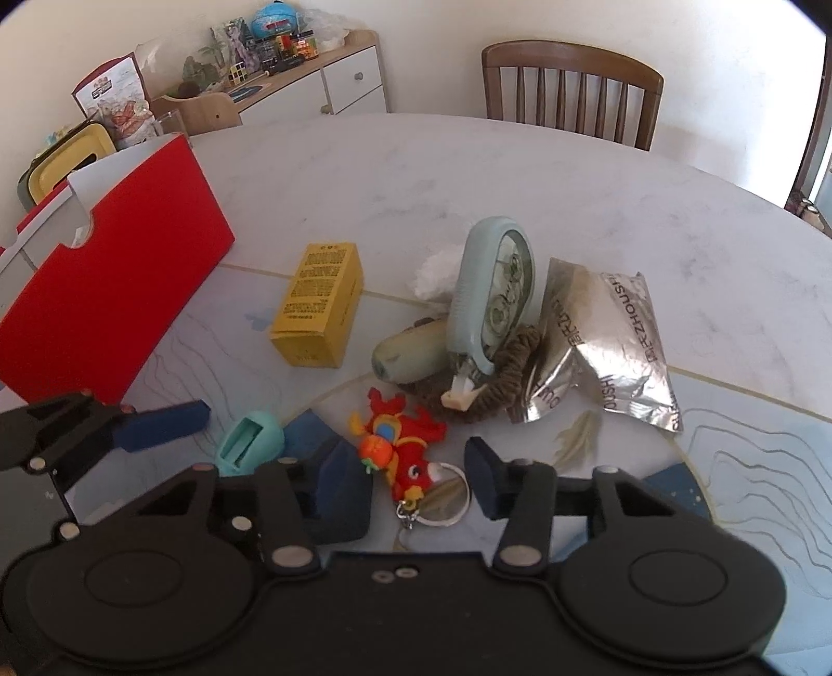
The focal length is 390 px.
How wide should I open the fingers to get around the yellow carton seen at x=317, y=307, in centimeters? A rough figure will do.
Approx. 4 cm.
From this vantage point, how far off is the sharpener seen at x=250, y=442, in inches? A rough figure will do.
Approx. 7 in.
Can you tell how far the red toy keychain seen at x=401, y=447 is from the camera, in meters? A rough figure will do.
Approx. 0.16 m.
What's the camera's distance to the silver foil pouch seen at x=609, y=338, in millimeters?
Approx. 152 mm.
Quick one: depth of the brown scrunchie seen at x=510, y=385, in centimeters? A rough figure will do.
Approx. 16 cm.
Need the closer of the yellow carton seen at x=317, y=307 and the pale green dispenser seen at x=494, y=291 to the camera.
The pale green dispenser.
